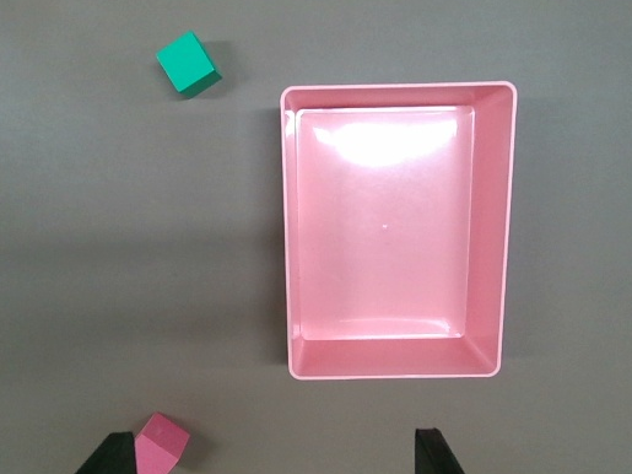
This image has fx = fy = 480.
The scene depth at the green cube at column 188, row 65 is 0.52 m.
Edge to edge, the green cube at column 188, row 65 spans 0.05 m.
